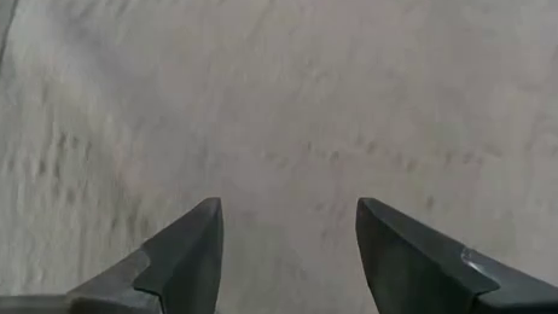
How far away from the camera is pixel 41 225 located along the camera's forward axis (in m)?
0.142

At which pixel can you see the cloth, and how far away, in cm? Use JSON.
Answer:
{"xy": [286, 74], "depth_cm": 16.0}

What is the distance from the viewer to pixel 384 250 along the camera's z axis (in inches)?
3.53

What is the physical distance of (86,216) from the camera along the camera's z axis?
14.4 cm

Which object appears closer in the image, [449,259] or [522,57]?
[449,259]

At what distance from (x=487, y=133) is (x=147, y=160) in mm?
141

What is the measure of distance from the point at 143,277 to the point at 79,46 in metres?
0.121

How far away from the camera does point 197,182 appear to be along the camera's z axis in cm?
15.1

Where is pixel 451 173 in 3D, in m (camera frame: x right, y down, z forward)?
(0.071, 0.007, 0.167)

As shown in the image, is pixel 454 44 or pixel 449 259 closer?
pixel 449 259

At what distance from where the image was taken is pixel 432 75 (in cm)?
17.0

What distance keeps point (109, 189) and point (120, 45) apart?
57 mm

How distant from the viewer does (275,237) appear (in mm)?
154

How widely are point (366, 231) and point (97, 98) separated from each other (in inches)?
4.43

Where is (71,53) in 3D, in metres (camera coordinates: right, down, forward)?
(-0.082, -0.041, 0.148)

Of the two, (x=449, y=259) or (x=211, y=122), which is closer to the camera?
(x=449, y=259)

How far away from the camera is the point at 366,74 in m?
0.165

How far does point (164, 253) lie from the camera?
7.2cm
